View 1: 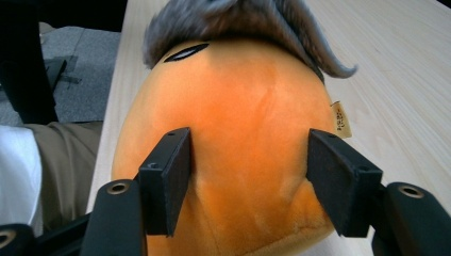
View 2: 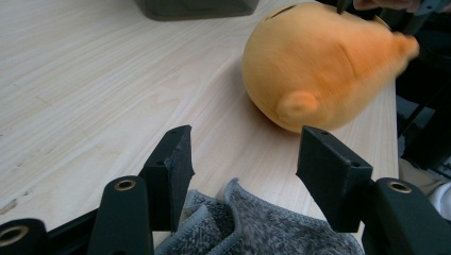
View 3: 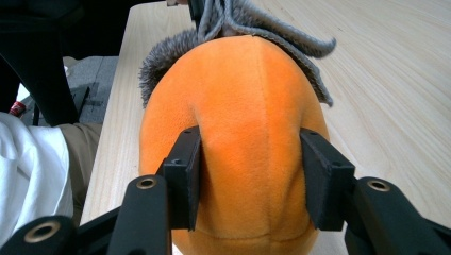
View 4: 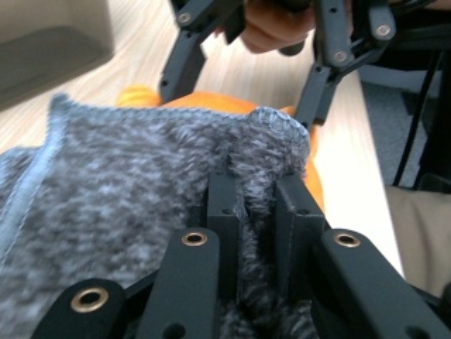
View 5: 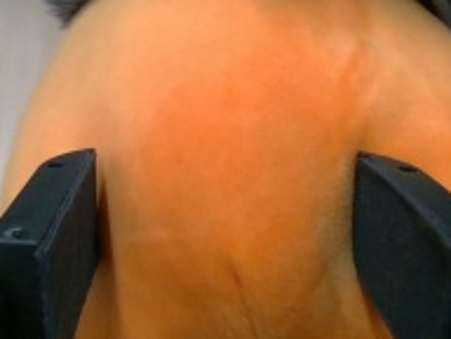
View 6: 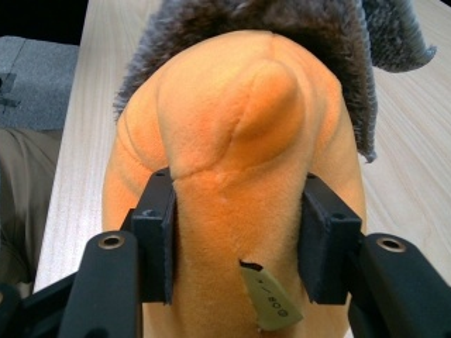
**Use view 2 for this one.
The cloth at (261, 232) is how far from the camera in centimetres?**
The depth is 15.6 centimeters.

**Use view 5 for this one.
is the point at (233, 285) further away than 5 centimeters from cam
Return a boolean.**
true

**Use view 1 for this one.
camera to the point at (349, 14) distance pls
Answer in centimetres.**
Roughly 39.6 centimeters.

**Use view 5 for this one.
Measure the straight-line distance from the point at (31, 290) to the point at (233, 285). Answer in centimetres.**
About 3.5 centimeters.

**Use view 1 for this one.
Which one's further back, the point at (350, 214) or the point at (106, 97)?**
I think the point at (106, 97).

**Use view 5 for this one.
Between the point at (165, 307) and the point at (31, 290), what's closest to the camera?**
The point at (31, 290) is nearer.

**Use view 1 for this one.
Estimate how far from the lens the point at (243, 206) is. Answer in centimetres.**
8.5 centimeters, roughly.

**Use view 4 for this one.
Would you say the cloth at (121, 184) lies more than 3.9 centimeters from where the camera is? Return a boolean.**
true

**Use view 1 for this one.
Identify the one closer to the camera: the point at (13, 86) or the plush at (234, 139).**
The plush at (234, 139), by the look of it.

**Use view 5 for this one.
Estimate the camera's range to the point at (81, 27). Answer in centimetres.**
Roughly 12.1 centimeters.

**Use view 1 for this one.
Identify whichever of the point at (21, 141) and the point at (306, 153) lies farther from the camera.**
the point at (21, 141)

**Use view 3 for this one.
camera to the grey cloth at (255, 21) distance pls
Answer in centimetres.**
Somewhere near 14.6 centimeters.

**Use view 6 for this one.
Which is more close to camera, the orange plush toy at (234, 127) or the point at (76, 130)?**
The orange plush toy at (234, 127) is closer to the camera.

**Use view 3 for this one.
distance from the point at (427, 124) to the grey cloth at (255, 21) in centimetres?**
Estimated: 20.4 centimeters.

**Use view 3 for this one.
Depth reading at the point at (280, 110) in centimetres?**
About 8.5 centimeters.

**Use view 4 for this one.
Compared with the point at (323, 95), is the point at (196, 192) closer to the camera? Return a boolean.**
true

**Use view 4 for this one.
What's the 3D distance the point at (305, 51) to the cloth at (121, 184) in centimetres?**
I get 30.3 centimeters.

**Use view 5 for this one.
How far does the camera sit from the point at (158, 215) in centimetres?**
The camera is 8.8 centimeters from the point at (158, 215).

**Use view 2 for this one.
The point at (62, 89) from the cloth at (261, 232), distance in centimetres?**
Roughly 21.9 centimeters.

